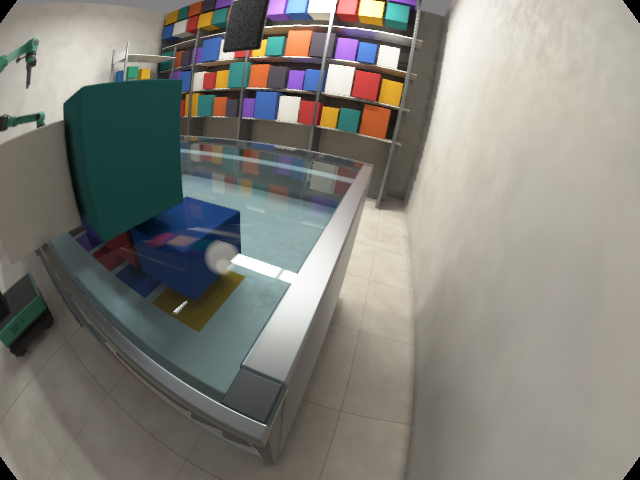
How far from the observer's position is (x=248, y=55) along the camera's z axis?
2.343m

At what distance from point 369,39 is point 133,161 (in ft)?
10.620

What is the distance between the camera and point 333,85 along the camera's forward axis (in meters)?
2.364

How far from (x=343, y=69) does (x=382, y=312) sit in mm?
2619

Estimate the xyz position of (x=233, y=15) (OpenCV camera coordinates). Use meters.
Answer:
(-0.795, -2.064, 1.318)

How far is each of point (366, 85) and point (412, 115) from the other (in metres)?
0.954

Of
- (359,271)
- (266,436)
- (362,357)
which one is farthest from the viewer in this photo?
(359,271)

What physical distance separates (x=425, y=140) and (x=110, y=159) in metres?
3.045

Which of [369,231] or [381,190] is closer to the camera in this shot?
[369,231]

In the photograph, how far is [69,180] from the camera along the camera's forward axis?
0.246 m

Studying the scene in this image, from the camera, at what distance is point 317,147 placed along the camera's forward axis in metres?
3.052

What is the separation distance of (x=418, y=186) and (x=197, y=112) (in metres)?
3.382

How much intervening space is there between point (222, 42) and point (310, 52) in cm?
144.9

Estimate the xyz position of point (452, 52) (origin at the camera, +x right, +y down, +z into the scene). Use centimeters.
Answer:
(134.6, -190.5, 154.4)

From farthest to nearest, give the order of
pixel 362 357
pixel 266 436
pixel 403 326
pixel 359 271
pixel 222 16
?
pixel 222 16
pixel 359 271
pixel 403 326
pixel 362 357
pixel 266 436

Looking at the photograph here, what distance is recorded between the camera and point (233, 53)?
2385 millimetres

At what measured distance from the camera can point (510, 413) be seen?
1.040ft

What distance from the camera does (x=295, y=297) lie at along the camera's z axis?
0.276 metres

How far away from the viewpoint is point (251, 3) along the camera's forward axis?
1235 mm

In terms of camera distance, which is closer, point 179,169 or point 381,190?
point 179,169

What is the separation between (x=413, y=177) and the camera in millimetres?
2937

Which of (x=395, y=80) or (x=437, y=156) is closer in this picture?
(x=437, y=156)

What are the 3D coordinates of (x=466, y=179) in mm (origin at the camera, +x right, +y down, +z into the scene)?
(820, -339, 1095)
